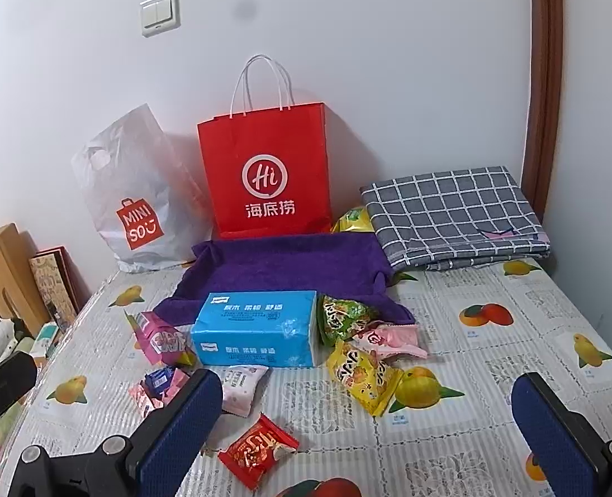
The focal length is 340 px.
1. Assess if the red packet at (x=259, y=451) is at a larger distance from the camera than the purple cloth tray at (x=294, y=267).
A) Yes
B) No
B
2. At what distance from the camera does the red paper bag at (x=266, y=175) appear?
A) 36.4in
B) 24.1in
B
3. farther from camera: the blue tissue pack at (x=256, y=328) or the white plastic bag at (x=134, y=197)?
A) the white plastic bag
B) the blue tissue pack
A
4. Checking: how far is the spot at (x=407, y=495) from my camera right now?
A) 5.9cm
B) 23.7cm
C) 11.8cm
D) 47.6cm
B
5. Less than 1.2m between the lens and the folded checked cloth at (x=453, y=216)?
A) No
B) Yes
B
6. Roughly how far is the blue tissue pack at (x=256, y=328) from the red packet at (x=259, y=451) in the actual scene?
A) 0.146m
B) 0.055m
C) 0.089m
A
